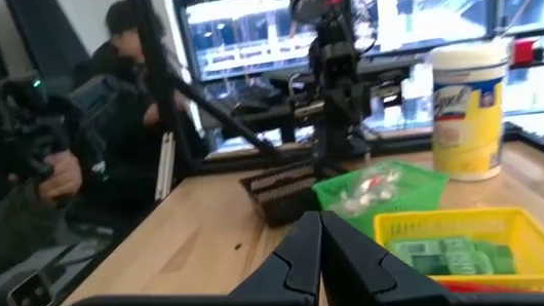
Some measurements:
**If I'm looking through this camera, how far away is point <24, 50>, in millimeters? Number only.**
2458

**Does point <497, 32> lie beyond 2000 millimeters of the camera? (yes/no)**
yes

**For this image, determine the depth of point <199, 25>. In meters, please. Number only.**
3.412

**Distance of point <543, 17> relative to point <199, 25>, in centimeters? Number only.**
333.7

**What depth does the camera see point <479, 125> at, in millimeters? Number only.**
496

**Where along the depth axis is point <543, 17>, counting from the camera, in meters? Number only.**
3.084

